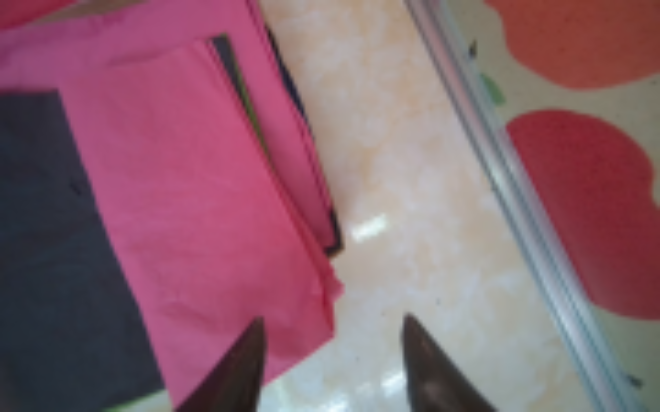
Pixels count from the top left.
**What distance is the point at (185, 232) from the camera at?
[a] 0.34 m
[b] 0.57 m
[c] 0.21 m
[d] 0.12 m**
d

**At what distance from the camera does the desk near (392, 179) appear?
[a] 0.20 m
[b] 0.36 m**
a

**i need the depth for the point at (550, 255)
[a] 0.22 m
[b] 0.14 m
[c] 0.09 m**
a

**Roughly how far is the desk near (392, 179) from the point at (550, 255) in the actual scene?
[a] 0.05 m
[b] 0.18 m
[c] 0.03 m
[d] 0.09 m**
b

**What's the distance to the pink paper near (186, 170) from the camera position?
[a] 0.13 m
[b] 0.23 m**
a

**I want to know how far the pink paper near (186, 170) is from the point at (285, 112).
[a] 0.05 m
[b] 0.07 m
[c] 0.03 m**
b

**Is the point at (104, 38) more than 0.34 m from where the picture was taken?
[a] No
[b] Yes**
a

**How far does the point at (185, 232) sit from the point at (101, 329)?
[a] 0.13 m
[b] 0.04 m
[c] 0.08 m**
c

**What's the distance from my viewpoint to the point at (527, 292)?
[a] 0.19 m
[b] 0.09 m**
a

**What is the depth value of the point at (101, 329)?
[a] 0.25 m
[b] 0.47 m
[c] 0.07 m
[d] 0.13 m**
d

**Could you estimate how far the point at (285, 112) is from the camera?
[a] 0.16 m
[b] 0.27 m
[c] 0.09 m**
a

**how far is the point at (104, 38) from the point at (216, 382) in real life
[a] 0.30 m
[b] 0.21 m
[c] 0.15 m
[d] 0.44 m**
b

